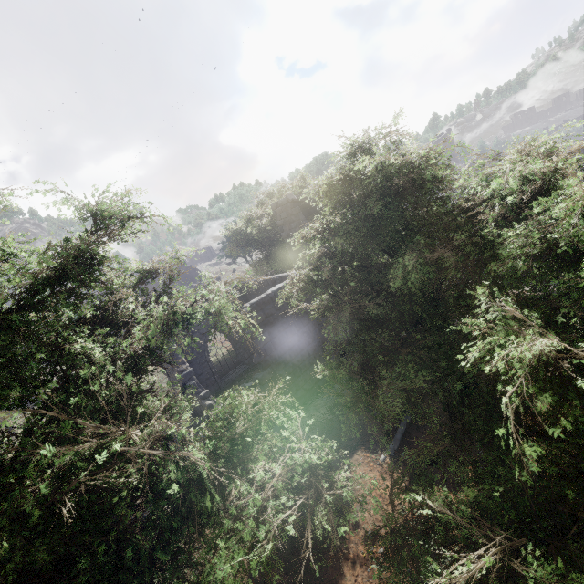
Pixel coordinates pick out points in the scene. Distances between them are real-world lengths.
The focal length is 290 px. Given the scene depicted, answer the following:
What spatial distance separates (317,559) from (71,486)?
6.80 metres

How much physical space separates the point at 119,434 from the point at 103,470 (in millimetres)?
378

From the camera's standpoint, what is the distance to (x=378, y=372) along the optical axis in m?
5.50

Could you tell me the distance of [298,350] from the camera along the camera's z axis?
1212 centimetres

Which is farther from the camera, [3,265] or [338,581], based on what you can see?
[338,581]

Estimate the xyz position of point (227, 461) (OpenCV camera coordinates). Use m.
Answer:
(-0.88, 2.31, 3.98)

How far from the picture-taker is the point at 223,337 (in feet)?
80.7

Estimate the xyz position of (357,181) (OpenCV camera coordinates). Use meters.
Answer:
(1.45, -2.46, 6.47)

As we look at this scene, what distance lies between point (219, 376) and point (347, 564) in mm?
11744

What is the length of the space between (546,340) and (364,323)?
522 centimetres

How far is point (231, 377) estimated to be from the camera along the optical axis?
16078 millimetres

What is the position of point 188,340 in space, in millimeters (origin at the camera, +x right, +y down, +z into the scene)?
(-1528, 720, 4309)

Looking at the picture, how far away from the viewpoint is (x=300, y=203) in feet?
61.5

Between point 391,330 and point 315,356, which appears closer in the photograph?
point 391,330

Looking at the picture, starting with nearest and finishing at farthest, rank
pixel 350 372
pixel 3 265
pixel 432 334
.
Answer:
pixel 3 265 → pixel 350 372 → pixel 432 334

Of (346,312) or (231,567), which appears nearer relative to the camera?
(231,567)

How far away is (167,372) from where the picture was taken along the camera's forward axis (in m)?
13.7

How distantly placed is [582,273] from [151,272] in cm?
708

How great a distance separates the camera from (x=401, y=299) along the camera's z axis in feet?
22.7

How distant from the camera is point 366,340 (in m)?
6.80

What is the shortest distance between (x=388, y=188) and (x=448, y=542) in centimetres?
526

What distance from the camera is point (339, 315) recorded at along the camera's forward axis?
5.65 m

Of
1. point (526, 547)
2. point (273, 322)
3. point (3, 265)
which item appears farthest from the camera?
point (273, 322)
